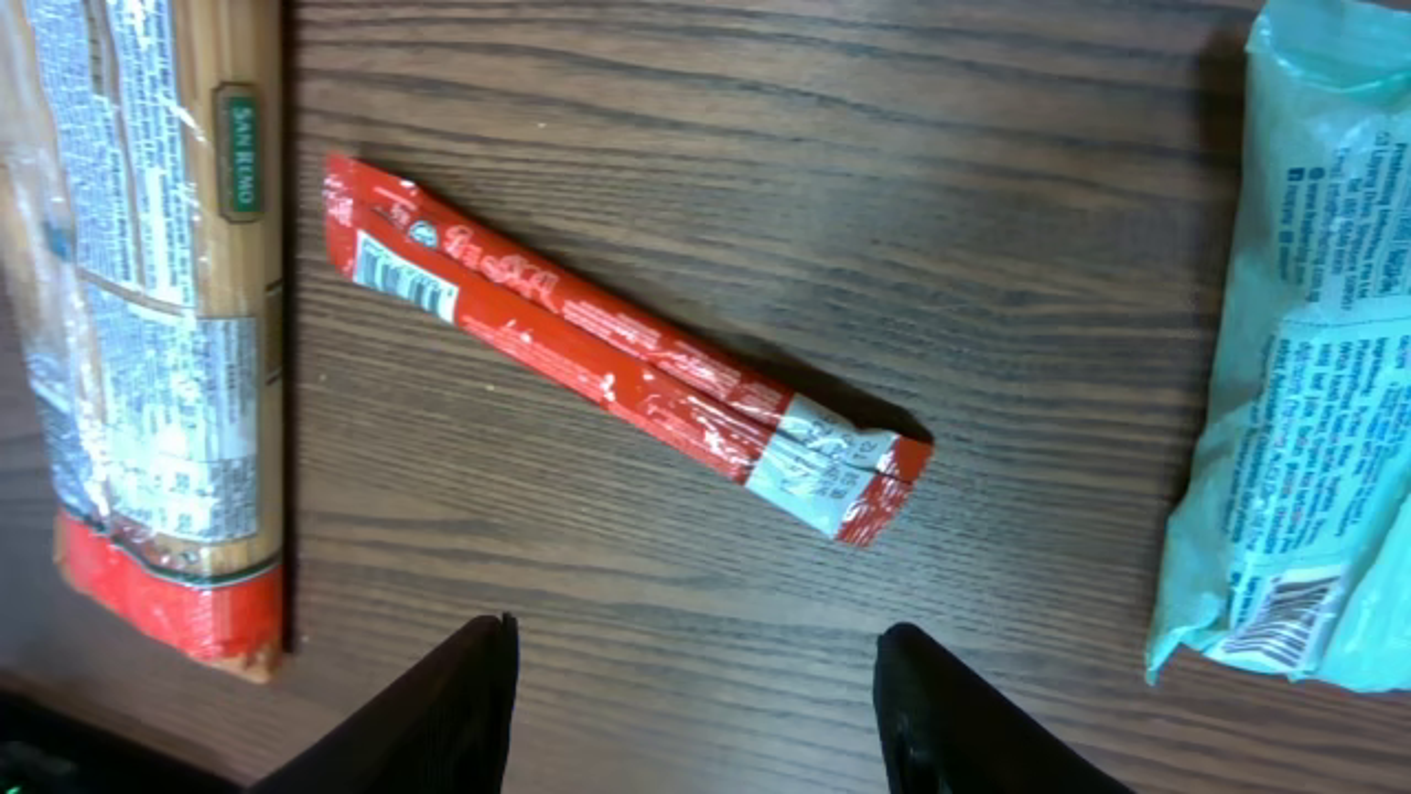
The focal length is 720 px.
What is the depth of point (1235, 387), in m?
0.12
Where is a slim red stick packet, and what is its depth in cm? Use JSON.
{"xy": [830, 470], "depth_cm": 16.3}
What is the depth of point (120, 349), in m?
0.19
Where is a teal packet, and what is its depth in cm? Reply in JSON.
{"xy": [1286, 565], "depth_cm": 12.4}
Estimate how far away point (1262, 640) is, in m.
0.13
